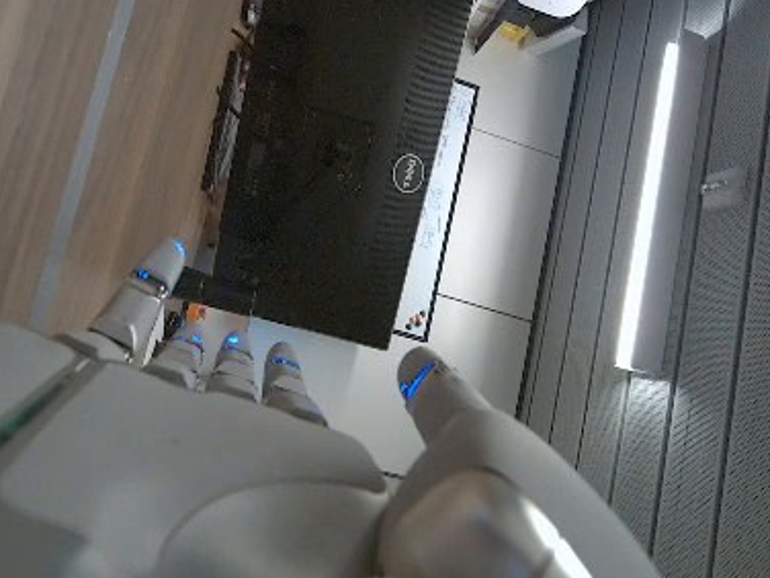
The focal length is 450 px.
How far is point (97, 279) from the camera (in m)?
0.306
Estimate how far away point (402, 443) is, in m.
2.247
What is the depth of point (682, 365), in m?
1.531
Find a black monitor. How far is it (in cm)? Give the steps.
Pixel: (347, 152)
Endpoints: (242, 122), (433, 169)
Span in pixels = √((433 - 242)² + (169 - 122)²) = 197 px
Physical span ≈ 35.0 cm
Distance = focal length · physical span / span in pixels = 450 · 35.0 / 197 = 79.9 cm
